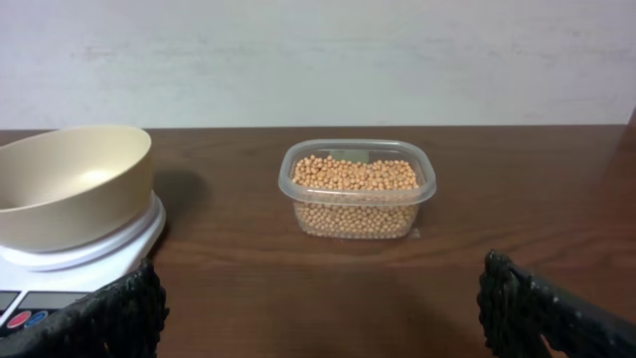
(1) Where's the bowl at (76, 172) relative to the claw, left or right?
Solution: left
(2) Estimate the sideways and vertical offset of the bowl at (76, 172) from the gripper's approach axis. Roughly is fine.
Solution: left: 28 centimeters, down: 8 centimeters
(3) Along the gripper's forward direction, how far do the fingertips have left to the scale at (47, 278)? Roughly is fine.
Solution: 15 centimeters
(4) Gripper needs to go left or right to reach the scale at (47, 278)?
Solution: left
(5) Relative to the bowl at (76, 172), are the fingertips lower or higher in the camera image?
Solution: lower
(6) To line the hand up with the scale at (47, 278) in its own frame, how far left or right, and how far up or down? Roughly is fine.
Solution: left: 24 centimeters, down: 13 centimeters
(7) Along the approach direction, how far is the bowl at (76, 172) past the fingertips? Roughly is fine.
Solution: 27 centimeters
